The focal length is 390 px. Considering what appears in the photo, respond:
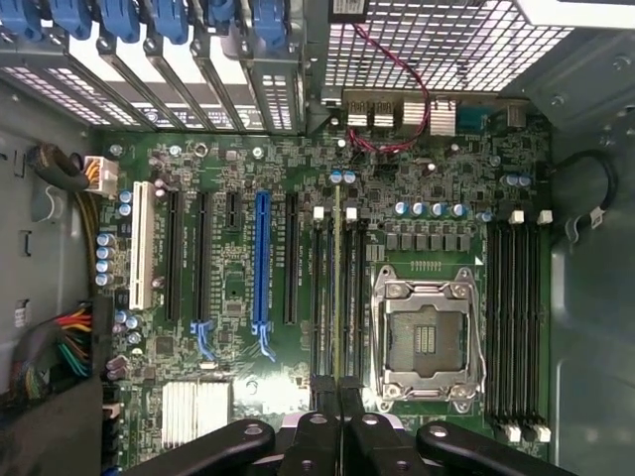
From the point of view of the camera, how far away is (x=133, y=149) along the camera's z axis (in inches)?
10.86

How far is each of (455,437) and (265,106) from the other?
0.637 feet

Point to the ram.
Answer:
(337, 297)

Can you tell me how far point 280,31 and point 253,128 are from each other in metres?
0.112

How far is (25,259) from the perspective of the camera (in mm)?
215

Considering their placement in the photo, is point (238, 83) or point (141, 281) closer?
point (238, 83)

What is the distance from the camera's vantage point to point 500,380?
275mm

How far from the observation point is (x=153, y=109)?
236 mm

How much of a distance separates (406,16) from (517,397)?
0.255 m

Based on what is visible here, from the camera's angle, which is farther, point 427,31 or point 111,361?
point 111,361

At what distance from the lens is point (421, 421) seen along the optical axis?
0.900 feet

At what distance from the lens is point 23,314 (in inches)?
8.38

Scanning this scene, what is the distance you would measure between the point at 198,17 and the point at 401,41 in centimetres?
9.4

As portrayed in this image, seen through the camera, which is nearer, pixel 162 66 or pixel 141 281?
pixel 162 66

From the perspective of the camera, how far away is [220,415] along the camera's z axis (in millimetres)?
264

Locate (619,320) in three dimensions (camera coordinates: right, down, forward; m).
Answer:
(0.175, 0.045, 0.223)

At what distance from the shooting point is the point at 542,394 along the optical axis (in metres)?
0.276

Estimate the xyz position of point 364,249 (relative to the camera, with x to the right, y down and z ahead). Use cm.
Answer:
(3.4, 0.5, 27.6)

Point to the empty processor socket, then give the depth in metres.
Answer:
(424,336), 0.274 metres
